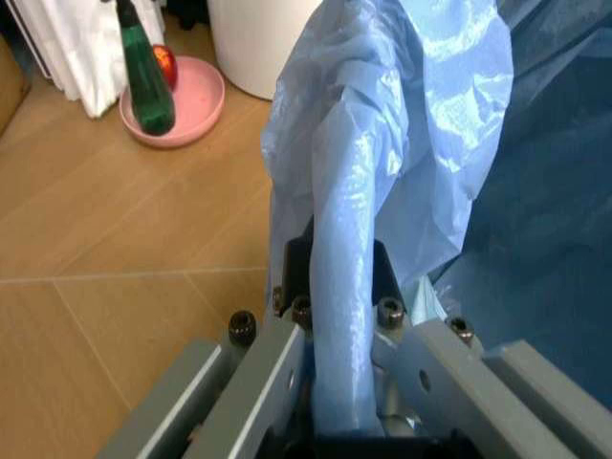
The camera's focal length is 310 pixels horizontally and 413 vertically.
If I'm looking through this camera, how far away is the point at column 267, row 84 in cm? Roughly is fine.
66 cm

Is the point at column 403, row 227 at a shallower depth than the point at column 540, row 180? Return a boolean.
true

At what distance from the camera does the point at column 105, row 371 appear in cm? Roughly is fine.
42 cm

Is it the point at column 390, row 91 or the point at column 49, row 185 that's closer to the camera?
the point at column 390, row 91

